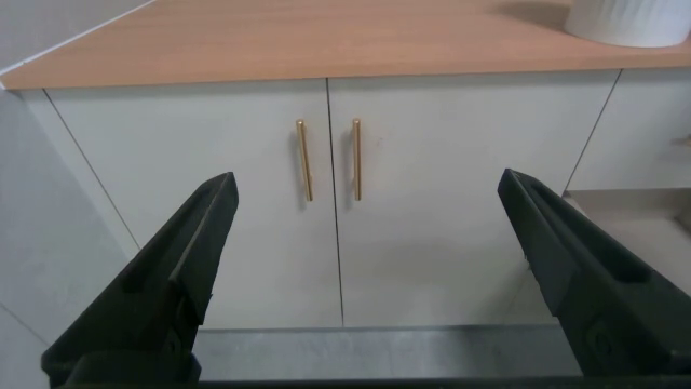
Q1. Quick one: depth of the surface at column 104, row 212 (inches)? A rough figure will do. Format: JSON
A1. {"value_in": 25}

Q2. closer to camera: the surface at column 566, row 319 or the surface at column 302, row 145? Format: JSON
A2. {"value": "surface at column 566, row 319"}

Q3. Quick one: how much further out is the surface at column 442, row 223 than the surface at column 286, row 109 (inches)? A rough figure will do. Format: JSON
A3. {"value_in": 7}

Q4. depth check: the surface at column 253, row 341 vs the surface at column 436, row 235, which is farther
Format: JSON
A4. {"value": "surface at column 253, row 341"}

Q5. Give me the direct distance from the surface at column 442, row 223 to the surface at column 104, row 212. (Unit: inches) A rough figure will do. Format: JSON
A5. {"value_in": 25}

